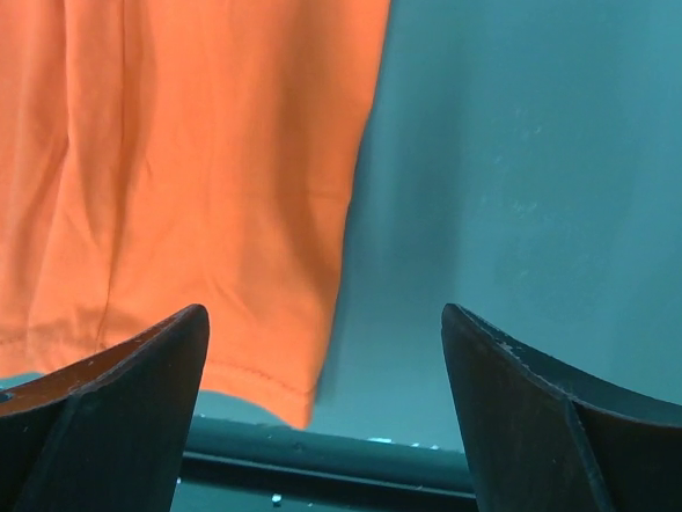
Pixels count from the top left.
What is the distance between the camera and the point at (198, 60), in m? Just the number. 0.17
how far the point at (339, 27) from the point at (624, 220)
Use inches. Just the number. 5
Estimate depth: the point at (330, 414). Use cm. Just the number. 21
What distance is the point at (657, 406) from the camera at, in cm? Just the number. 7
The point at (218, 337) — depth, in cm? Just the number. 20
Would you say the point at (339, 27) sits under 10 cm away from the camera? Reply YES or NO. NO.
